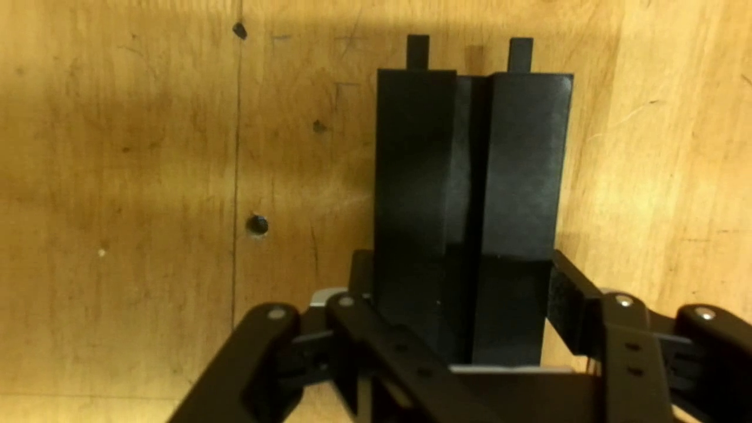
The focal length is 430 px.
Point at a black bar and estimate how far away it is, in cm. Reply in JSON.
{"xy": [520, 44], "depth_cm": 13.9}
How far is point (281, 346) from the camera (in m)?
0.103
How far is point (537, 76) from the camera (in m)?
0.134
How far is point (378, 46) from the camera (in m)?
0.173
